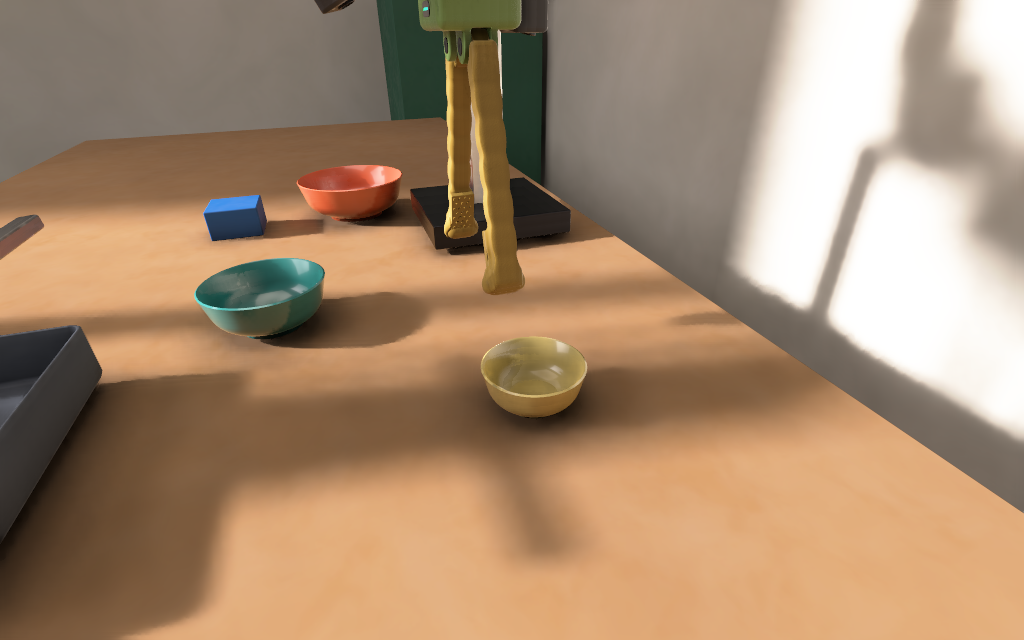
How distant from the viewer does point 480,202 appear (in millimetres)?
691

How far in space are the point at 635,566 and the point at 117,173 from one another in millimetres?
1222

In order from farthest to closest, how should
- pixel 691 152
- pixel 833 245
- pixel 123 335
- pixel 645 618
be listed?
pixel 691 152, pixel 833 245, pixel 123 335, pixel 645 618

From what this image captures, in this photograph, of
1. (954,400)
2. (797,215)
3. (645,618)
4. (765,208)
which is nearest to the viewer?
(645,618)

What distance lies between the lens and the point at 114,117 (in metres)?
1.831

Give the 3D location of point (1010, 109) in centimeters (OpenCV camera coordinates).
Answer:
(56.7, -24.0, 58.6)

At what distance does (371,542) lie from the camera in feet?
0.927

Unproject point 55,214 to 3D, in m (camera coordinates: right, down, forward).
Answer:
(-0.713, -0.165, 0.804)

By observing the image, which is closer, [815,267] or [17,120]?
[815,267]

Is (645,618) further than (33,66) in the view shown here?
No

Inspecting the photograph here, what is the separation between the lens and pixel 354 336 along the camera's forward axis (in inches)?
18.59

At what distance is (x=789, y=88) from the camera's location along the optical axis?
2.817 ft

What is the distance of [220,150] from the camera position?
1216mm

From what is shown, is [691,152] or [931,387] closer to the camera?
[931,387]

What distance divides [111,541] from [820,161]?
3.198ft

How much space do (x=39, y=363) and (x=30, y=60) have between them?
1.987m

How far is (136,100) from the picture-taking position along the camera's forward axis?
71.98 inches

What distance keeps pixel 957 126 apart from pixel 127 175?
1.365 metres

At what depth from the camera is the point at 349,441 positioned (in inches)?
13.86

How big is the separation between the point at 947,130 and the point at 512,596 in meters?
0.774

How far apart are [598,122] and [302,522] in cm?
142.1

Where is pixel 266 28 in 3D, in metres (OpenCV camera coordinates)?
(-0.883, -1.048, 1.852)

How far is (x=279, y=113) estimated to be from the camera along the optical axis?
78.27 inches
